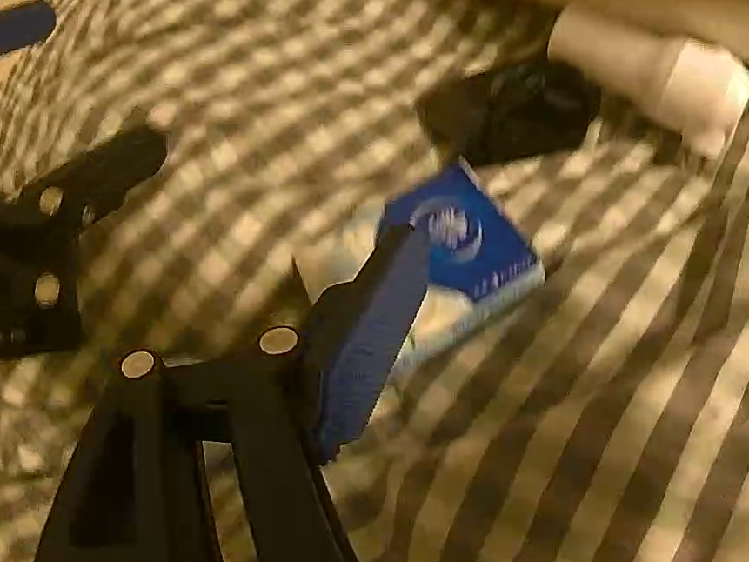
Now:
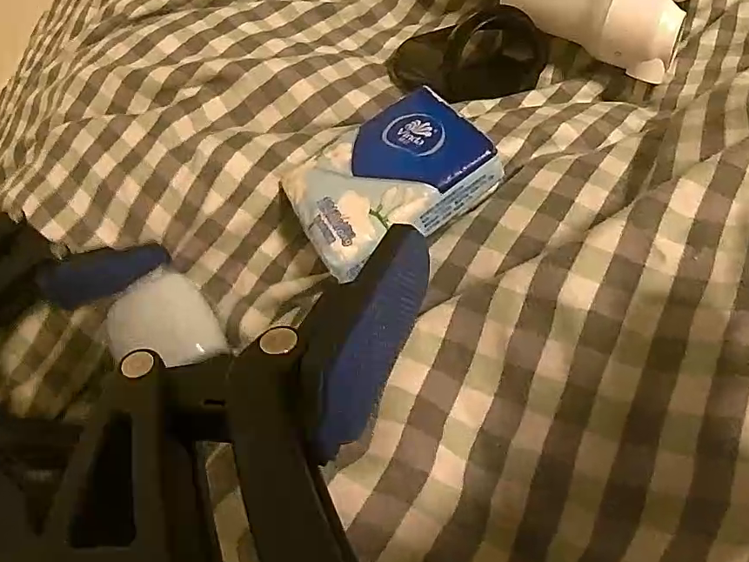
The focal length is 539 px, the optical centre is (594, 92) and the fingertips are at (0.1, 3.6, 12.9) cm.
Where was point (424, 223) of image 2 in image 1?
[454, 331]
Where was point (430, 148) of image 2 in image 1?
[464, 249]
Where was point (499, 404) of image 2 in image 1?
[531, 549]
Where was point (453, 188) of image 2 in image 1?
[489, 298]
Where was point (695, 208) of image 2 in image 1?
out of view
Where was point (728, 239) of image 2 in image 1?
out of view
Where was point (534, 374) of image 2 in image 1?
[568, 523]
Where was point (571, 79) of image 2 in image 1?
[620, 140]
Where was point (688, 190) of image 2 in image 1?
out of view
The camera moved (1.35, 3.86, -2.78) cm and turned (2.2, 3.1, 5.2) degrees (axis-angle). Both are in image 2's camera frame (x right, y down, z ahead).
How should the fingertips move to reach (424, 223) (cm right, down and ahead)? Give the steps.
Same point in image 1: (454, 331)
Lens distortion: too large to triangulate
Estimated depth ≈ 17.0 cm
Right of the camera ≈ -5.7 cm
Down from the camera ≈ 4.4 cm
Offset = (right, down, depth) - fingertips = (-5.7, 4.4, 17.0) - (0.1, 3.6, 12.9) = (-5.8, 0.8, 4.1) cm
Between the fingers? no
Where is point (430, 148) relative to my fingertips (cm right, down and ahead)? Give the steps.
Same point in image 1: (464, 249)
Lens distortion: small
Corrected for the turn = (464, 249) rotated by (-2.2, -3.1, -5.2) degrees = (447, 287)
Disparity in y = 287 - 148 = 139 px
Pixels from centre = 287 - 92 = 195 px
Depth = (focal length × move down - pixels from centre × move ahead) / disparity = (539 × 3.86 - 195 × (-2.78)) / 139 = (2080.54 - (-542.1)) / 139 = 2622.64 / 139 = 18.9 cm
Right of the camera ≈ -5.9 cm
Down from the camera ≈ 2.0 cm
Offset = (right, down, depth) - fingertips = (-5.9, 2.0, 18.9) - (0.1, 3.6, 12.9) = (-6.0, -1.6, 6.0) cm
Between the fingers? no
